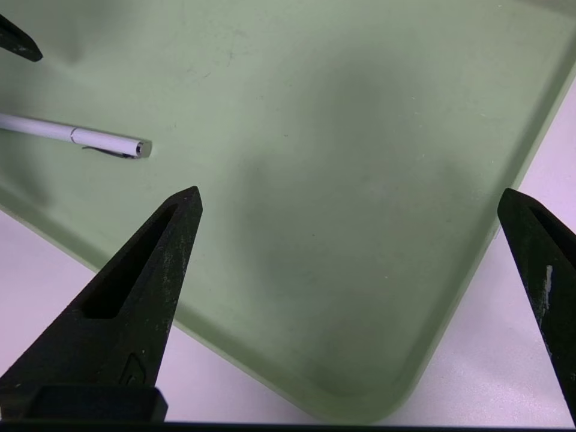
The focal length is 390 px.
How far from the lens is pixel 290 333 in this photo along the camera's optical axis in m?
0.19

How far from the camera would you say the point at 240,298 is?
0.20m

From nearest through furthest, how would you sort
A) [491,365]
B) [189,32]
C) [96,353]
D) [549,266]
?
1. [96,353]
2. [549,266]
3. [491,365]
4. [189,32]

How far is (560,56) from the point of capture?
178mm

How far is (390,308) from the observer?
181mm

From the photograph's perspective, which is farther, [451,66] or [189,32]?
[189,32]

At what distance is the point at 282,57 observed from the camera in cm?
21.5

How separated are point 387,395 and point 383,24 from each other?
187mm

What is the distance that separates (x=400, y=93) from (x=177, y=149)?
125mm

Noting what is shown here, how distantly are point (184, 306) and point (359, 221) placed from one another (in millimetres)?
101

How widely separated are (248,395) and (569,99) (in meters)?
0.21

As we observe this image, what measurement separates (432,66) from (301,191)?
0.09 metres

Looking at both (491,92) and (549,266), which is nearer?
(549,266)

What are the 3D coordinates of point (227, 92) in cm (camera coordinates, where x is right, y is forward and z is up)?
(-3.4, 22.0, 6.9)

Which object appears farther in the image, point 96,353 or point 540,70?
point 540,70

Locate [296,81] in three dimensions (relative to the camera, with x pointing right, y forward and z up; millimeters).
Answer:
(5, 210, 73)

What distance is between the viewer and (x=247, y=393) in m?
0.19

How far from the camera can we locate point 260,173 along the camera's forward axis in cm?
20.8

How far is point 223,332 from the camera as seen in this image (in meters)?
0.20

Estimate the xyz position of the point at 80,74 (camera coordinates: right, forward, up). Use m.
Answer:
(-0.127, 0.247, 0.087)

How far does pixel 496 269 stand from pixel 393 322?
0.05 metres

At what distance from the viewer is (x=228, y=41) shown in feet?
0.74

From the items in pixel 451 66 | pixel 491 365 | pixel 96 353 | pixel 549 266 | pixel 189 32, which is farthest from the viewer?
pixel 189 32
